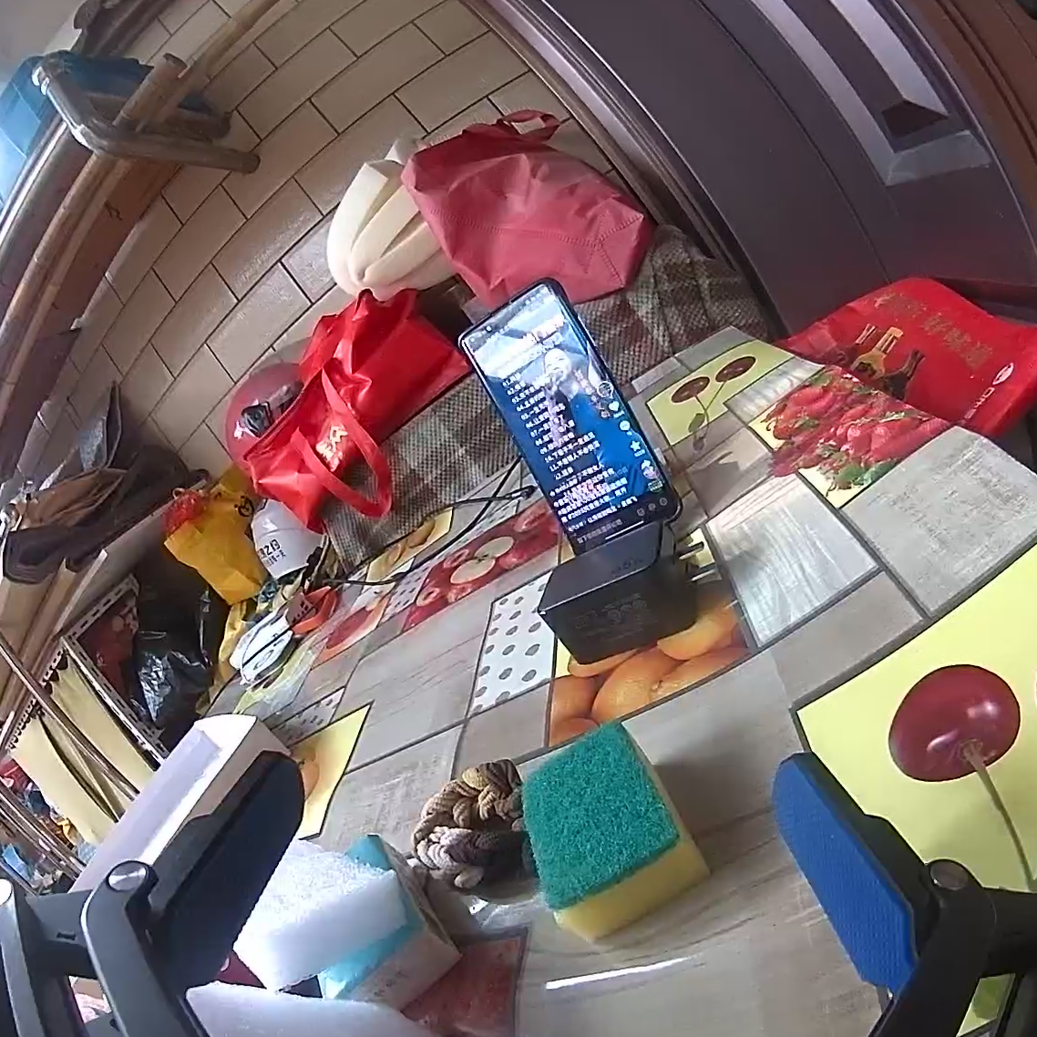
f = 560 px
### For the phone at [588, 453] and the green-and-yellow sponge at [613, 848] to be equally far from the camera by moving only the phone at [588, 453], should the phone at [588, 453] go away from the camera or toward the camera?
toward the camera

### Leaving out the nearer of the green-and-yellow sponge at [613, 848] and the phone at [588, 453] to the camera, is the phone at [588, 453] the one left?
yes

